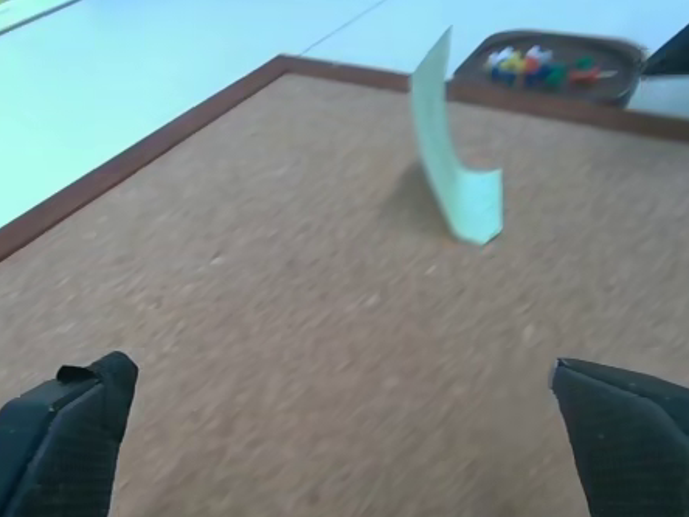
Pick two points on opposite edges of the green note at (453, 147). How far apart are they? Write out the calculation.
Actual span ≈ 6.9 cm
Edge pixels: (422, 60), (488, 241)
Span in pixels = sqrt((488 - 422)^2 + (241 - 60)^2) = 193 px
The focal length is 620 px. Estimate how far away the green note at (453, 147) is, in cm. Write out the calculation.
Distance from the camera = focal length * actual span / span in pixels = 620 * 6.9 / 193 = 22.2 cm
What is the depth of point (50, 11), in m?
0.614
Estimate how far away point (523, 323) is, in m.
0.188
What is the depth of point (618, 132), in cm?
26.9
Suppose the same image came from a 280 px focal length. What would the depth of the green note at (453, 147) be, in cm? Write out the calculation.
Distance from the camera = focal length * actual span / span in pixels = 280 * 6.9 / 193 = 10.0 cm
